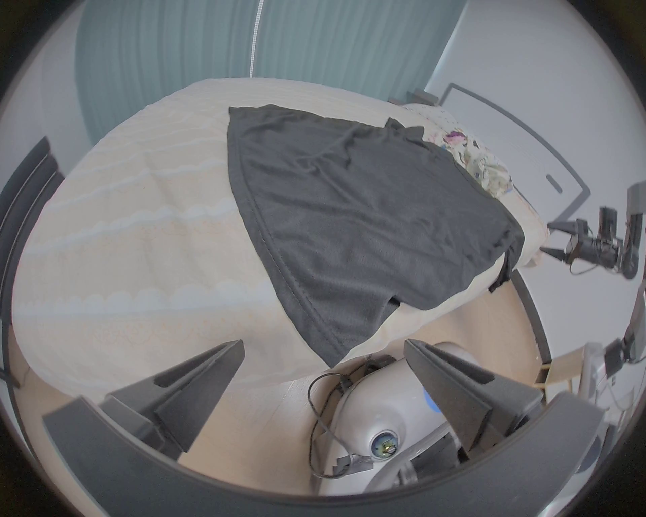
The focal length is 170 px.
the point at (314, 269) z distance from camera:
11.8 centimetres
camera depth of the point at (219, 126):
22.1 centimetres
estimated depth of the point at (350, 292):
11.9 centimetres
